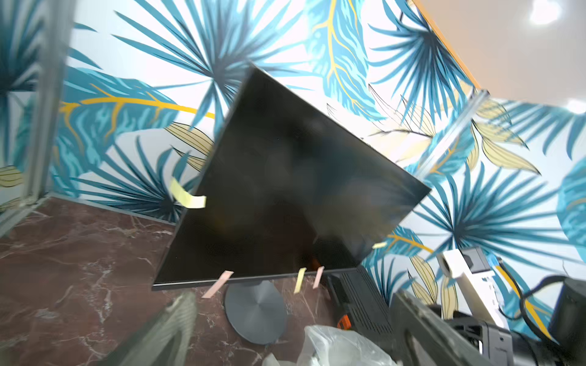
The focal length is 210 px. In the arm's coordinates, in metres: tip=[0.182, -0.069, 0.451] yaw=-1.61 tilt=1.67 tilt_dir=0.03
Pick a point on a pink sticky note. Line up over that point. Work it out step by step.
Pink sticky note: at (226, 273)
Spot straight below the gripper: below the picture
Gap right in the picture ≈ 0.007 m
Gap up in the picture ≈ 0.248 m
Picture right, in the arm's axes = (cos(yaw), sin(yaw)) = (cos(-1.61), sin(-1.61)) = (-0.039, -0.999)
Picture up, in the arm's axes = (-sin(yaw), cos(yaw)) = (0.999, -0.039)
Move = gap right × picture right + gap up × picture up = 0.007 × (-0.039, -0.999) + 0.248 × (0.999, -0.039) = (0.247, -0.017) m
Goal = tip + move = (0.182, -0.069) + (0.247, -0.017) = (0.429, -0.086) m
Length of the move = √(0.247² + (-0.017)²) = 0.248 m
Lined up already (within 0.02 m)? 0.248 ≥ 0.02, so no
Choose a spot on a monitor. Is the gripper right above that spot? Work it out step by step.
Monitor: at (308, 197)
Spot straight below the gripper: below the picture
Gap right in the picture ≈ 0.062 m
Gap up in the picture ≈ 0.269 m
Picture right, in the arm's axes = (cos(yaw), sin(yaw)) = (cos(-1.61), sin(-1.61)) = (-0.039, -0.999)
Picture up, in the arm's axes = (-sin(yaw), cos(yaw)) = (0.999, -0.039)
Move = gap right × picture right + gap up × picture up = 0.062 × (-0.039, -0.999) + 0.269 × (0.999, -0.039) = (0.266, -0.072) m
Goal = tip + move = (0.182, -0.069) + (0.266, -0.072) = (0.448, -0.141) m
Length of the move = √(0.266² + (-0.072)²) = 0.276 m
Lined up (within 0.02 m)? 0.276 ≥ 0.02, so no
